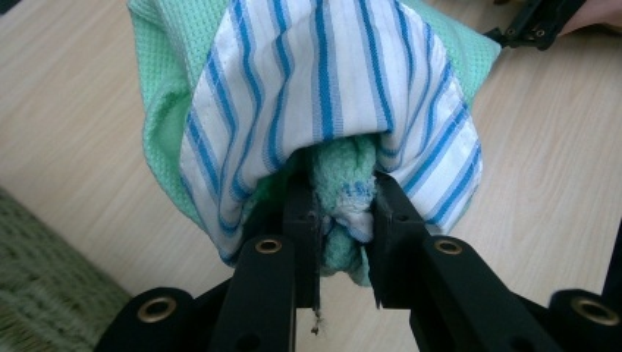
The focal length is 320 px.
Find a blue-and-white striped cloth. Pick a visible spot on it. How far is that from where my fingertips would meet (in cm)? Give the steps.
Where the fingertips would meet: pixel (338, 197), depth ~ 11.4 cm
Blue-and-white striped cloth: pixel (327, 69), depth ~ 7.5 cm
Forward = object depth - fingertip depth = 7.5 - 11.4 = -3.9 cm
Right of the fingertips ~ -0.6 cm
Down from the fingertips ~ -3.2 cm
Straight-line distance = sqrt(forward**2 + right**2 + down**2) = sqrt((-3.9)**2 + (-0.6)**2 + (-3.2)**2) = 5.1 cm
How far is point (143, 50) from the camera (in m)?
0.116
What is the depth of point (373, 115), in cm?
7.4
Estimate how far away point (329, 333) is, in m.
0.231
